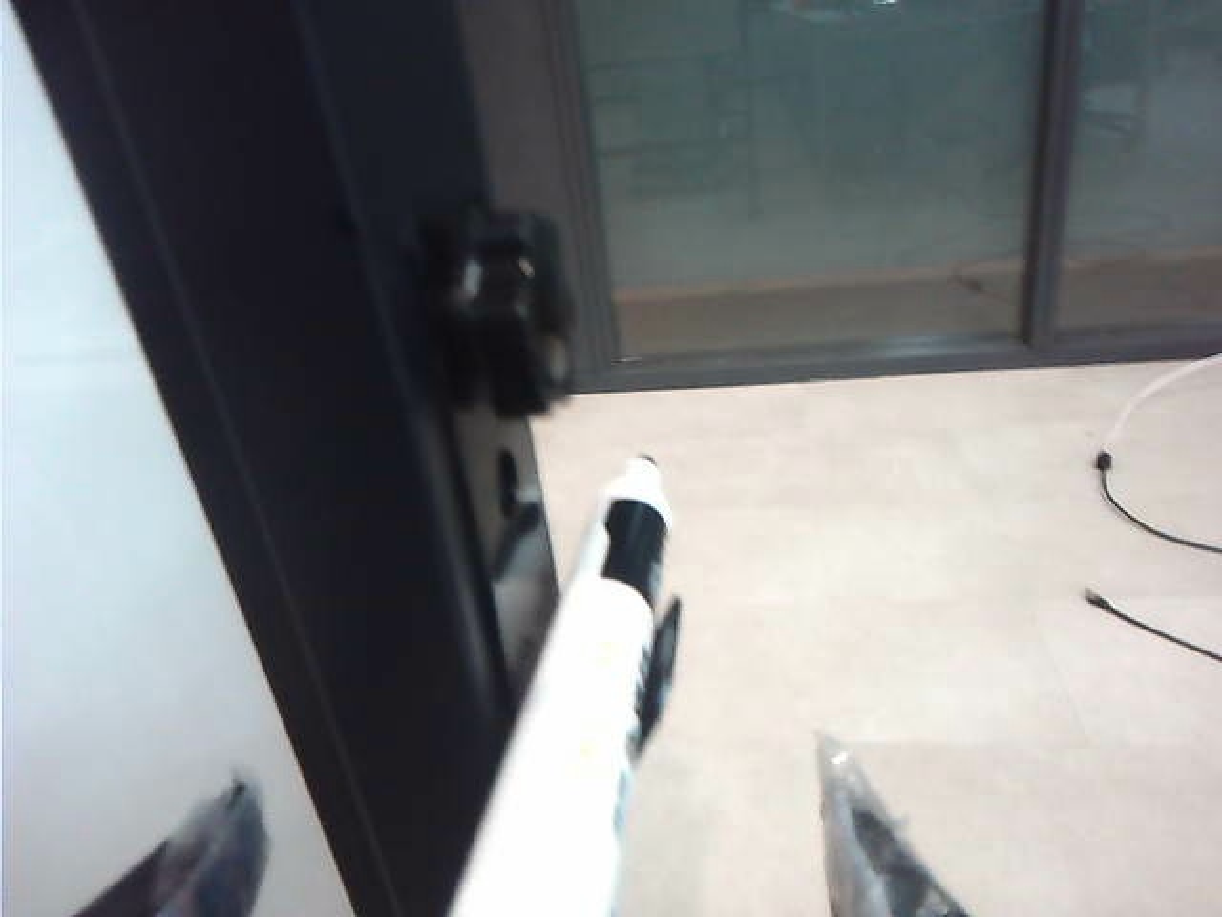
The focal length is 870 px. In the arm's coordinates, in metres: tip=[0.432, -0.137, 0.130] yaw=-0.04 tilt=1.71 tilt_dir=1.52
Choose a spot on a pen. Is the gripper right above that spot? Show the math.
Pen: at (577, 725)
Going straight down, the gripper lands at: (540, 793)
Error right in the picture ≈ 0.005 m
Error up in the picture ≈ 0.006 m
Picture right, in the arm's axes = (cos(yaw), sin(yaw)) = (cos(-0.04), sin(-0.04)) = (0.999, -0.040)
Picture up, in the arm's axes = (-sin(yaw), cos(yaw)) = (0.040, 0.999)
Move = error right * picture right + error up * picture up = 0.005 * (0.999, -0.040) + 0.006 * (0.040, 0.999) = (0.005, 0.006) m
New position = tip + move = (0.432, -0.137) + (0.005, 0.006) = (0.437, -0.131) m
Length of the move = sqrt(0.005^2 + 0.006^2) = 0.008 m
Lined up (within 0.02 m)? 0.008 < 0.02, so yes
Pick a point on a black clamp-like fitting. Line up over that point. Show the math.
Black clamp-like fitting: at (501, 308)
Going straight down, the gripper lands at: (540, 793)
Error right in the picture ≈ 0.001 m
Error up in the picture ≈ 0.013 m
Picture right, in the arm's axes = (cos(yaw), sin(yaw)) = (cos(-0.04), sin(-0.04)) = (0.999, -0.040)
Picture up, in the arm's axes = (-sin(yaw), cos(yaw)) = (0.040, 0.999)
Move = error right * picture right + error up * picture up = 0.001 * (0.999, -0.040) + 0.013 * (0.040, 0.999) = (0.002, 0.013) m
New position = tip + move = (0.432, -0.137) + (0.002, 0.013) = (0.434, -0.124) m
Length of the move = sqrt(0.002^2 + 0.013^2) = 0.013 m
Lined up to begin with (within 0.02 m)? 0.013 < 0.02, so yes
